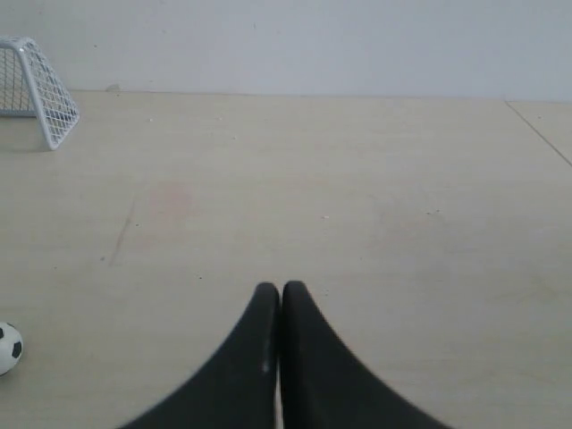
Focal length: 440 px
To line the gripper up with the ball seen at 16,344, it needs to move 17.4 cm to the left.
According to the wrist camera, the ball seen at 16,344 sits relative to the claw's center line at 12.1 cm down.
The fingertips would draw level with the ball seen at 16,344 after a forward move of 14.0 cm.
